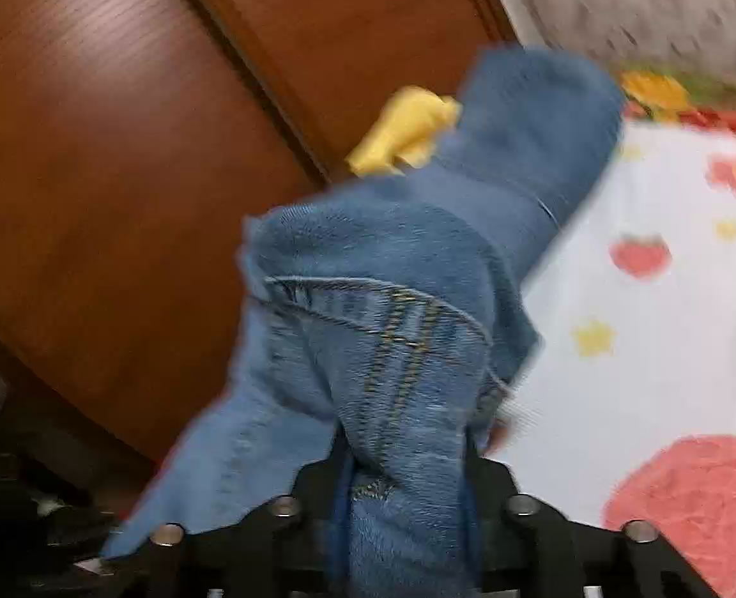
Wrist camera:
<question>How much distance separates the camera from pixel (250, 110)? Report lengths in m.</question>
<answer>Approx. 0.670 m.</answer>
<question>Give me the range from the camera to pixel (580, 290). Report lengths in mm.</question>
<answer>Approx. 226 mm.</answer>
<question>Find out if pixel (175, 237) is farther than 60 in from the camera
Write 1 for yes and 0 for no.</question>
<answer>0</answer>
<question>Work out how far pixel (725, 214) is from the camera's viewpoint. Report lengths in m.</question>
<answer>Approx. 0.194 m.</answer>
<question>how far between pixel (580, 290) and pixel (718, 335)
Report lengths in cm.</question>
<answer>Approx. 9.5 cm.</answer>
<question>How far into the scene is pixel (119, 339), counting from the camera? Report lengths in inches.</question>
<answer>Approx. 24.7 in.</answer>
